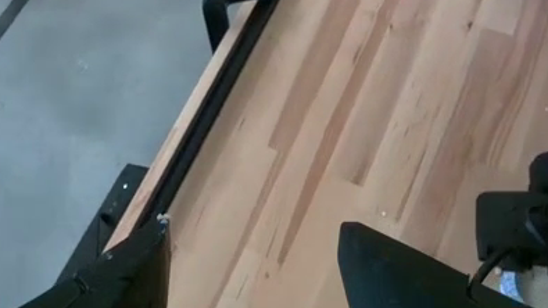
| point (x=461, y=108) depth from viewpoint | 53.5 cm |
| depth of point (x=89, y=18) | 174.0 cm |
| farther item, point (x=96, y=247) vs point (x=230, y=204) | point (x=96, y=247) |
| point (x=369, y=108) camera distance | 53.8 cm |
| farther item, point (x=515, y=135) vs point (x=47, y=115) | point (x=47, y=115) |
